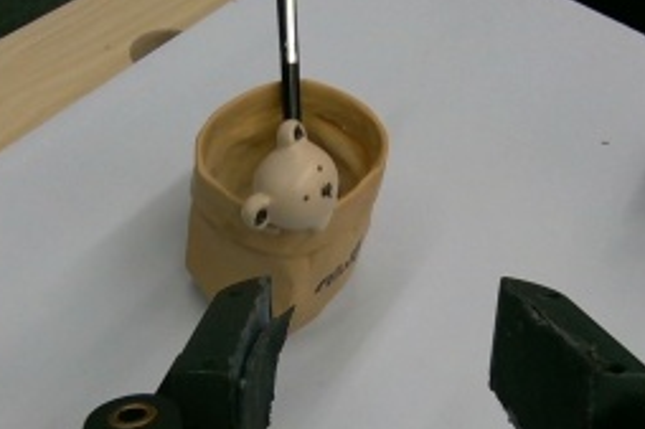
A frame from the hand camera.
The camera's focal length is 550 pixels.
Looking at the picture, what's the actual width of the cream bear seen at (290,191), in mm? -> Around 25 mm.
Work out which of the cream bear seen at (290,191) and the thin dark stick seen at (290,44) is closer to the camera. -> The cream bear.
